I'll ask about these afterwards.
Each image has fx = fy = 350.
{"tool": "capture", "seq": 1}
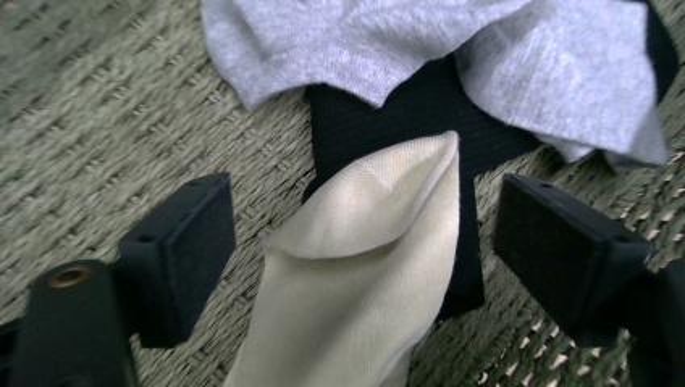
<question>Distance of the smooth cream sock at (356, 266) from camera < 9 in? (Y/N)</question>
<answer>Y</answer>
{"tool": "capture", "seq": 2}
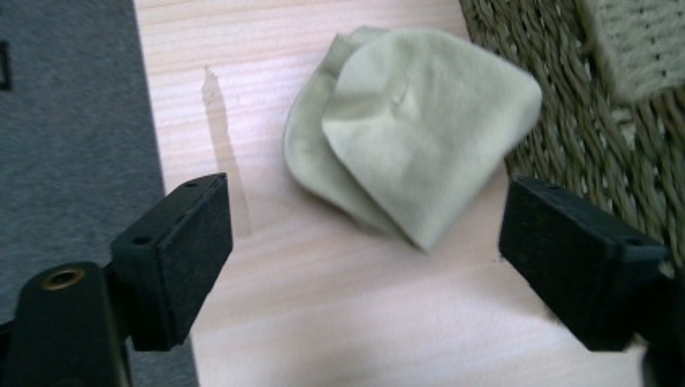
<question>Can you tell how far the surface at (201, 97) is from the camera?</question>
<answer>Estimated at 7 in.</answer>
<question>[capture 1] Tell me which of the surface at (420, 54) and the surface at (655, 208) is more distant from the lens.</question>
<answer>My answer is the surface at (655, 208).</answer>
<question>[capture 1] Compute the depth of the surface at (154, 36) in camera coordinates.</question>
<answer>Its depth is about 6 in.</answer>
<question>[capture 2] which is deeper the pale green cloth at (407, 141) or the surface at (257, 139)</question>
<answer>The surface at (257, 139) is the farther one.</answer>
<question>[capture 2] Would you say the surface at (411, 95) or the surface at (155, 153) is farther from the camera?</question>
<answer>That's the surface at (155, 153).</answer>
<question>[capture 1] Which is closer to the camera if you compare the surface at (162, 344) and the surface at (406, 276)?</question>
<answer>The surface at (162, 344) is nearer the lens.</answer>
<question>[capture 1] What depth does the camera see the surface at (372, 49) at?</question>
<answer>Roughly 5 in.</answer>
